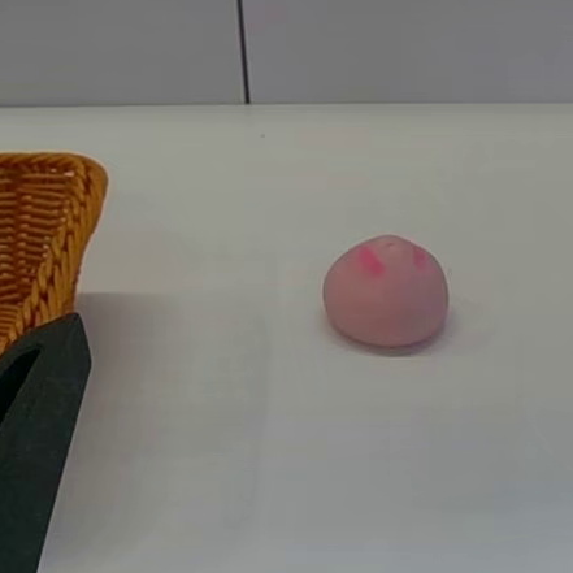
If the left and right halves of the photo were swapped, would the peach end up in the left half?
yes

Should a centred tool travel towards or away from the left side of the frame to grab the peach?
away from

